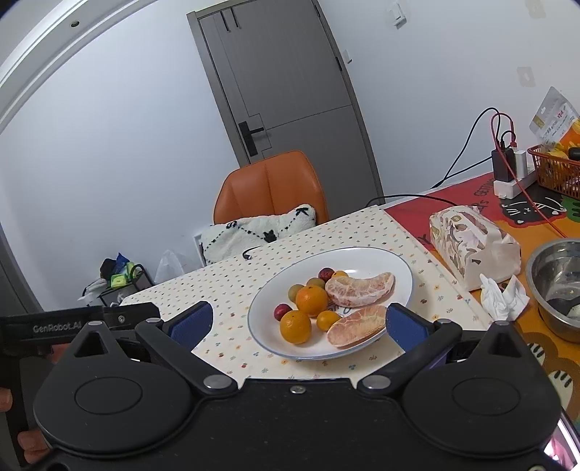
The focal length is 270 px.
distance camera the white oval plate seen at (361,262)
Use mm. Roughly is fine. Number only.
383
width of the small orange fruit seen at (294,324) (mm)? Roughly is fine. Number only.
36
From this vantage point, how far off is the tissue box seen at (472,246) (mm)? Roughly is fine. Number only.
269
